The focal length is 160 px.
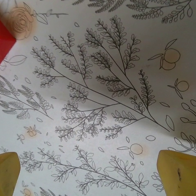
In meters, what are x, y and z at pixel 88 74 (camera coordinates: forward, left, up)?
(0.121, 0.007, 0.017)

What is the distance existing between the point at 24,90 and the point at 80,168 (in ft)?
0.28

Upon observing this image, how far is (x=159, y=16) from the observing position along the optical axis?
0.331 ft

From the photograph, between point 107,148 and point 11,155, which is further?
point 107,148

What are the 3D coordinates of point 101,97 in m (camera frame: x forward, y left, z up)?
(0.122, -0.002, 0.000)

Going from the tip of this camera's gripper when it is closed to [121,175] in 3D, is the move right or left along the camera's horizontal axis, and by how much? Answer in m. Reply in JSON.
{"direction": "right", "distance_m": 0.024}

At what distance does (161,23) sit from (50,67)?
0.09m

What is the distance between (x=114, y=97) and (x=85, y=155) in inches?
2.24

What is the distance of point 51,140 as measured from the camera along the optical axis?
5.63 inches

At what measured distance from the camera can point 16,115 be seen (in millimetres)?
149

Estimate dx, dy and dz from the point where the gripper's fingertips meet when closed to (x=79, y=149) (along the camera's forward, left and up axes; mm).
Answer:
(43, 10, -8)

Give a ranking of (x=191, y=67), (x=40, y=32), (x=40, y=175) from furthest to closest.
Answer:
(x=40, y=175), (x=40, y=32), (x=191, y=67)

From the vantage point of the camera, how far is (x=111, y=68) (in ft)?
0.38

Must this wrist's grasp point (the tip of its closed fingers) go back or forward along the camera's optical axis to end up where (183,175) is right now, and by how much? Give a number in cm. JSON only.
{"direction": "back", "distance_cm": 2.0}

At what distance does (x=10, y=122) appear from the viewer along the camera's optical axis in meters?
0.15

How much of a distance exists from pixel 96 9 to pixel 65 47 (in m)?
0.04

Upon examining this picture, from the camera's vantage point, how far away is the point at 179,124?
0.11m

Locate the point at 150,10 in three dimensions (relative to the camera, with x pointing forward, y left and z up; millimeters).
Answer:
(101, -33, 55)

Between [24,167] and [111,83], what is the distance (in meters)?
0.13

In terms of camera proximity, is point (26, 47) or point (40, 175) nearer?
point (26, 47)

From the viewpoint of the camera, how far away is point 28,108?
14.4 cm

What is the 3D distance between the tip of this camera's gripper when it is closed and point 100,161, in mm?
44

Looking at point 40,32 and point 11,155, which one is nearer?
point 11,155

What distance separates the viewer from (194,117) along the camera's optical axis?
10.7 centimetres

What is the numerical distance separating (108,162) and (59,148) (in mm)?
46

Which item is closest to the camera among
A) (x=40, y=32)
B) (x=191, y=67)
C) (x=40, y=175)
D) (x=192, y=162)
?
(x=192, y=162)

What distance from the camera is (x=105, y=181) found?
13.5 cm
